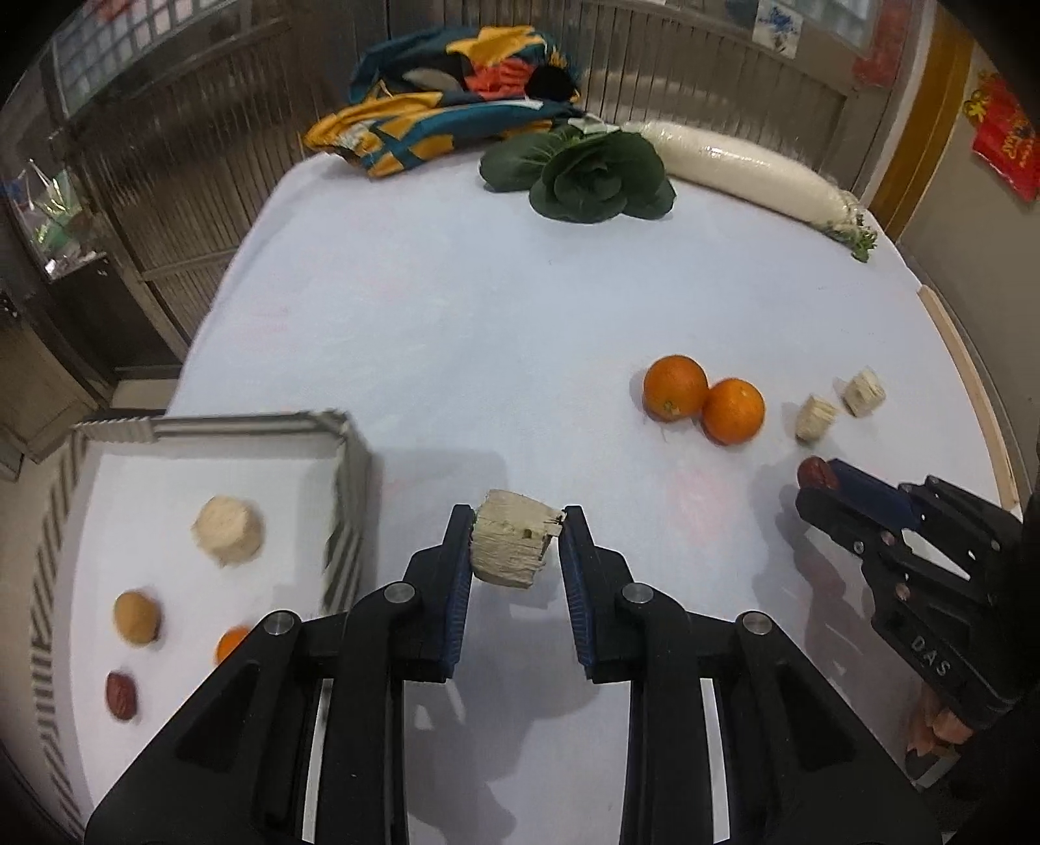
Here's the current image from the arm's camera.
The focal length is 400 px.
Give your best guess for how wide the pale chunk is. [mm] No need to be exact.
Answer:
21 mm
Estimate, in the real 3D scene, the distance from the pale chunk at pixel (x=514, y=540) to the shallow cardboard tray at pixel (x=355, y=468). [mm] No need to be exact.
Answer:
82 mm
Which is nearer to the camera, would you say: the crumpled cloth or the pale chunk?
Answer:
The pale chunk
